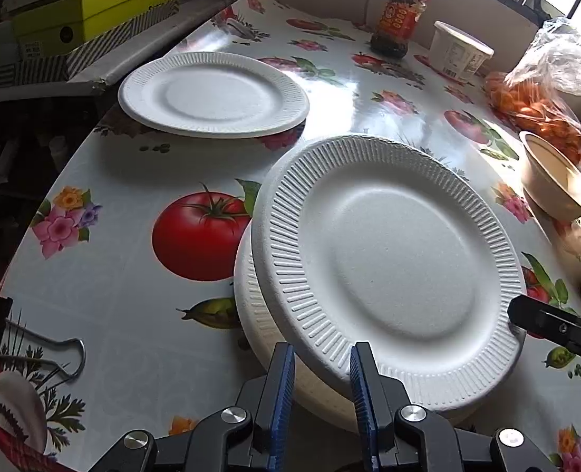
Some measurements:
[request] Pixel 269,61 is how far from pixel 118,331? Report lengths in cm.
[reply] 34.3
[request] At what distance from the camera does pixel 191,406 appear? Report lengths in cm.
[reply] 13.2
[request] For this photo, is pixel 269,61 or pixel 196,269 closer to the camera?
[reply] pixel 196,269
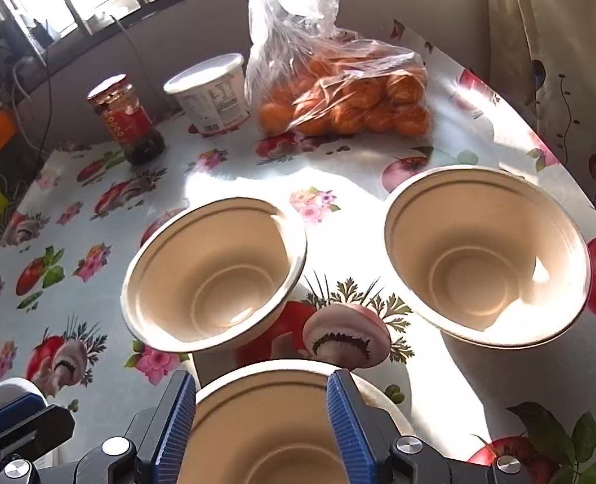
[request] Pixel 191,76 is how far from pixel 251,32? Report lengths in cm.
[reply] 12.0
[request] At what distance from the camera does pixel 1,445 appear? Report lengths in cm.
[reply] 8.8
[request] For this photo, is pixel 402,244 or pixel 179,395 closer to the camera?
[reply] pixel 179,395
